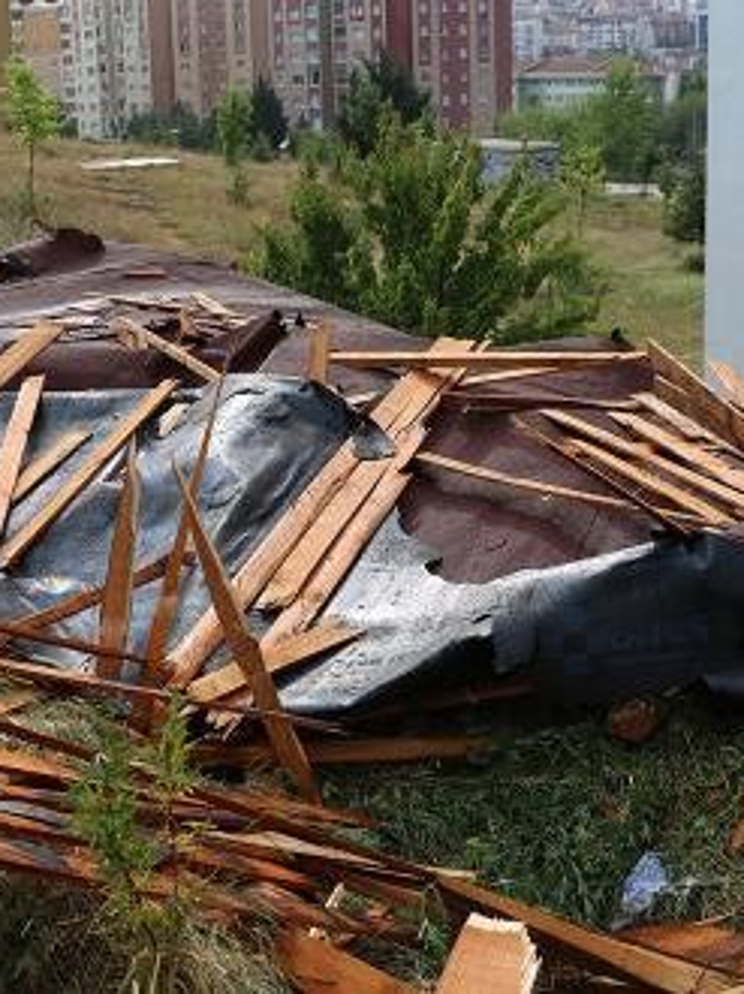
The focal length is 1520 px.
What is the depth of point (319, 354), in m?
6.805
